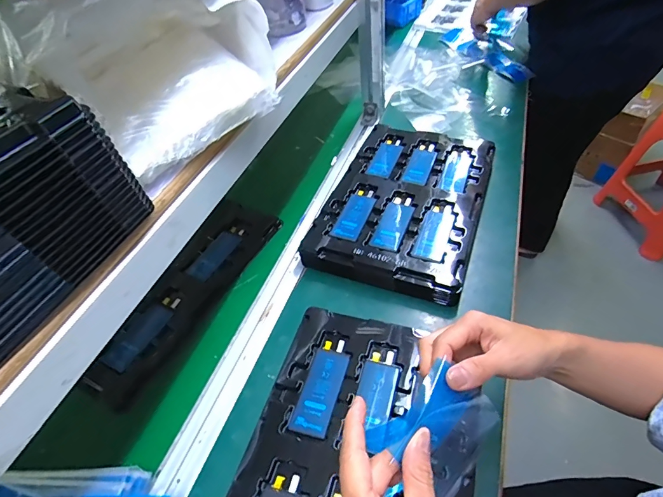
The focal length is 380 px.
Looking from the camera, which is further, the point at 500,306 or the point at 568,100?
the point at 568,100

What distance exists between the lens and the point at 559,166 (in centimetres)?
108.4

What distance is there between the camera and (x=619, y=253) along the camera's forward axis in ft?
4.236

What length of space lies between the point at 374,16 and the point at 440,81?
27.6cm

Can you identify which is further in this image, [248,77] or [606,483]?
[606,483]

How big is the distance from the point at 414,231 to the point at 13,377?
0.443 metres

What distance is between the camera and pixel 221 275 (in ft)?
1.871

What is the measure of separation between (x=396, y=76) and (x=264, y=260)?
22.69 inches

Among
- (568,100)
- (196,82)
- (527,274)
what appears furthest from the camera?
(527,274)

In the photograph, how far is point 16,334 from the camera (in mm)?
264

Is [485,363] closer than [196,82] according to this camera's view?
Yes

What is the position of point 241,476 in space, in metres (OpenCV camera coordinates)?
(-0.088, 0.228, 0.390)

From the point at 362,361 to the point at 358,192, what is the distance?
27.5cm

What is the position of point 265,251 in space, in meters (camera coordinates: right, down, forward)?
(-0.099, 0.006, 0.599)

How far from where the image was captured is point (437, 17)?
106.6cm

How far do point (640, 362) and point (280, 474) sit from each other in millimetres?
381

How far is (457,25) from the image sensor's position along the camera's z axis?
1.032m

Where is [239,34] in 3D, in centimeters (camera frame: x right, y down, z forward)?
(-9.7, -23.2, 42.3)

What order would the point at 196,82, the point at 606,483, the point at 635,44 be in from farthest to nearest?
the point at 635,44 → the point at 606,483 → the point at 196,82

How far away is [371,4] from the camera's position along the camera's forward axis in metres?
0.639

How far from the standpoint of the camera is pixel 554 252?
1328mm

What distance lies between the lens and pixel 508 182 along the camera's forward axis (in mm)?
625

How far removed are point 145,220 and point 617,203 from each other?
5.542 ft
